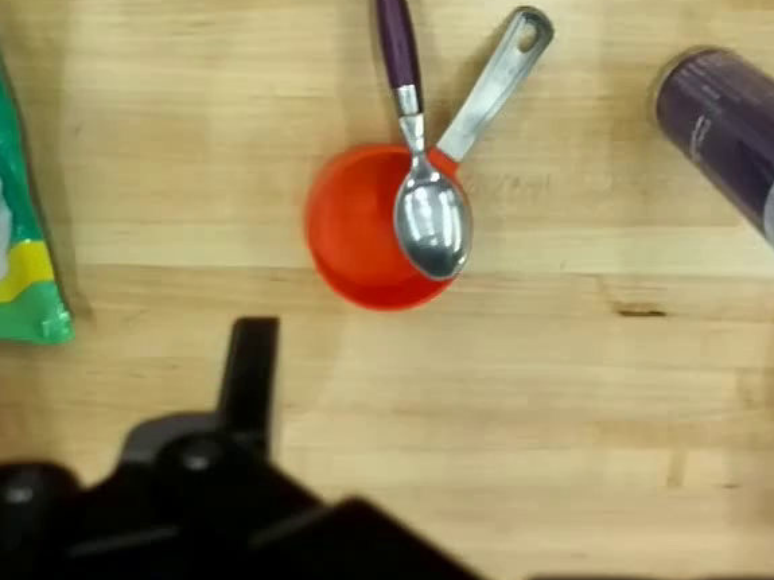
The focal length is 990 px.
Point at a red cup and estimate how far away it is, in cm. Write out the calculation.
Pixel: (361, 264)
Opposite edges: (343, 152), (395, 310)
Span in the image = sqrt((395 - 343)**2 + (310 - 152)**2) = 166 px
Physical span ~ 7.5 cm
Depth = focal length * physical span / span in the image = 990 * 7.5 / 166 = 44.7 cm
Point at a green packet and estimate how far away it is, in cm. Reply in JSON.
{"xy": [3, 304], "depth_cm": 44.9}
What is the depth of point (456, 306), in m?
0.50
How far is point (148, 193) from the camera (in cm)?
46.7
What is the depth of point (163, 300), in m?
0.49
